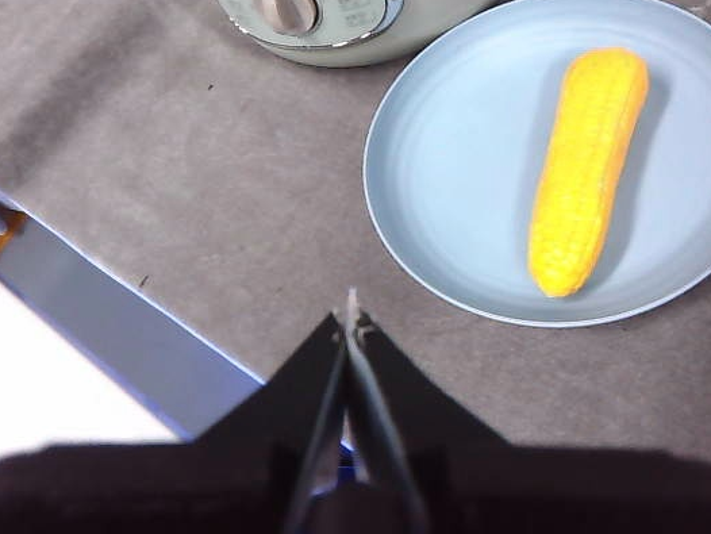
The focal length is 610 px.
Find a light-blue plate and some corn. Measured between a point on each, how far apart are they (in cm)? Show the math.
Light-blue plate: pixel (456, 148), depth: about 35.8 cm
Corn: pixel (603, 88), depth: about 30.1 cm
Difference in the image plane: about 6.6 cm
Depth difference = 35.8 - 30.1 = 5.7 cm
Total distance = sqrt(difference in the image plane^2 + depth difference^2) = sqrt(6.6^2 + 5.7^2) = 8.7 cm
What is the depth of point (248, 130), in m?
0.43
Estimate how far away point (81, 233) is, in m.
0.44
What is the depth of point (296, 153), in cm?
40.5
